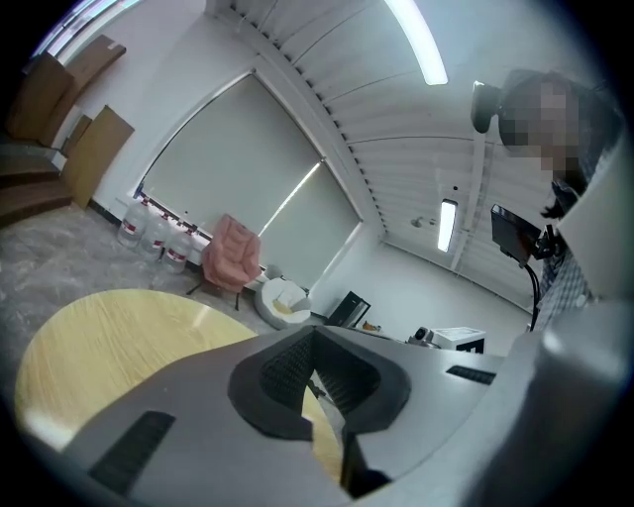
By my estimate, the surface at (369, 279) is 3.5 m from the camera.
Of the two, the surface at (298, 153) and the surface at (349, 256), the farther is the surface at (349, 256).
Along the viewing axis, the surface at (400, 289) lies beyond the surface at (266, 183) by 1.0 m.
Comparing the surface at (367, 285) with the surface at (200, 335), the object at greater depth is the surface at (367, 285).
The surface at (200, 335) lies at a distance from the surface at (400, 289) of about 3.5 m.
